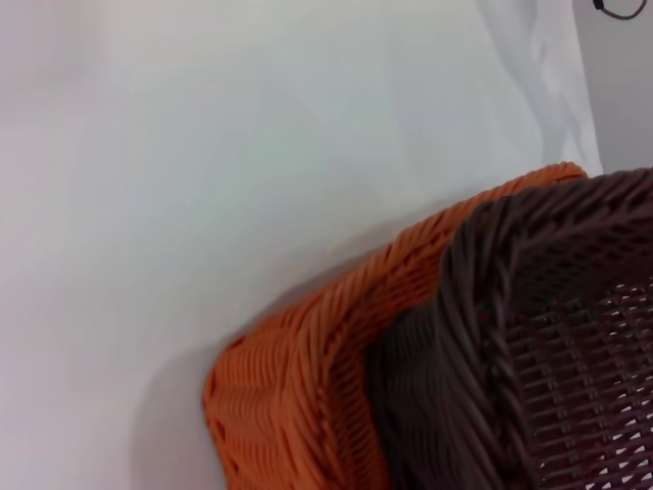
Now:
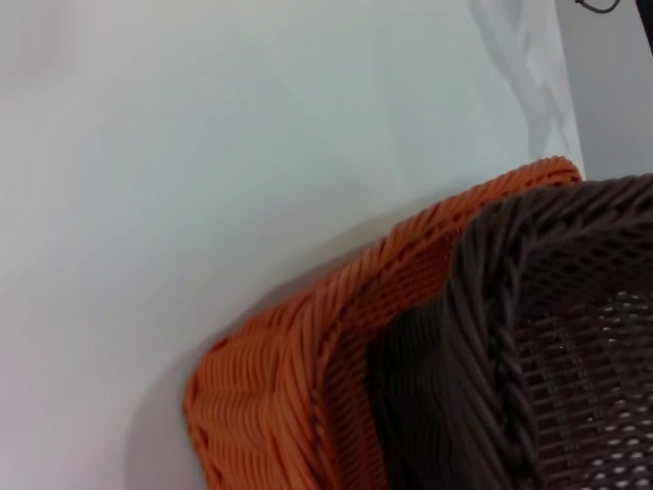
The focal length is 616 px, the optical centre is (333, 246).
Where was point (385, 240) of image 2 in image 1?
[390, 246]
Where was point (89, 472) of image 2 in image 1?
[114, 460]
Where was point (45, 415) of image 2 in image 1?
[74, 407]
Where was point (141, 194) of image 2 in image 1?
[164, 202]
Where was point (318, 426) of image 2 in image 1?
[324, 420]
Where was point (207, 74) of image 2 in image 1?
[226, 88]
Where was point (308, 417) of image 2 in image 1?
[314, 412]
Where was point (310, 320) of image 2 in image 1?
[317, 322]
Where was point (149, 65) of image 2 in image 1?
[172, 82]
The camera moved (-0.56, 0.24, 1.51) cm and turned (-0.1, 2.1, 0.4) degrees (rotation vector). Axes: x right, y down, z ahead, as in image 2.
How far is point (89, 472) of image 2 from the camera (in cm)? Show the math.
Match in image 1: (114, 460)
Lens distortion: small
With the camera's turn undone = (114, 460) rotated by (0.1, -2.1, -0.4) degrees = (90, 463)
Shift in y = 463 - 472 = -9 px, too small to triangulate
Depth by eye ~ 23.3 cm
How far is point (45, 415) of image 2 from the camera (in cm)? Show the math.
Match in image 1: (74, 407)
Lens distortion: small
With the camera's turn undone = (74, 407) rotated by (0.1, -2.1, -0.4) degrees = (48, 410)
Shift in y = 410 - 415 = -5 px, too small to triangulate
Depth by eye ~ 22.1 cm
